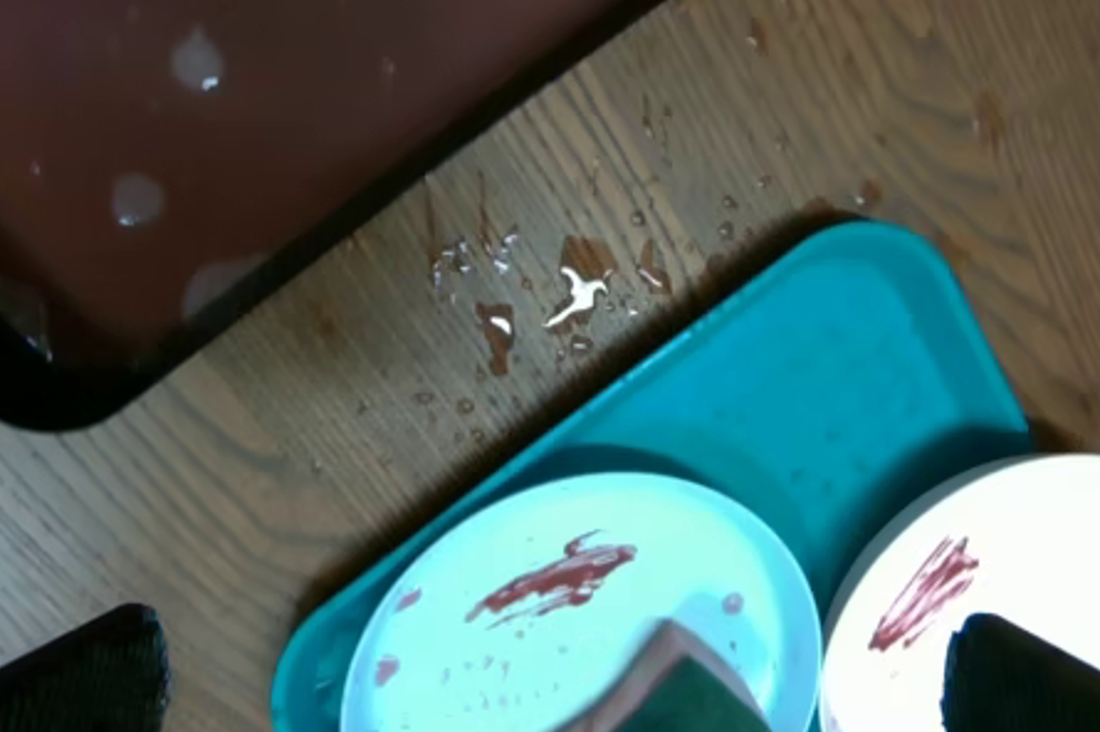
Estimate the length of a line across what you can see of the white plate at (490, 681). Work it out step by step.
True size ~ 17.9 cm
Edge pixels: (358, 643), (818, 639)
Size in pixels = sqrt((818 - 358)**2 + (643 - 639)**2) = 460 px
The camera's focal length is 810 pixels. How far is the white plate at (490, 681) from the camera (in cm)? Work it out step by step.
Depth = focal length * true size / size in pixels = 810 * 17.9 / 460 = 31.5 cm
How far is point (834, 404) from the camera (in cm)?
31.9
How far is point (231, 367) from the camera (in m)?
0.265
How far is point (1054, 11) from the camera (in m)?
0.308
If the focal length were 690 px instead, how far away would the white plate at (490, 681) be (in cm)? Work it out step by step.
Depth = focal length * true size / size in pixels = 690 * 17.9 / 460 = 26.8 cm
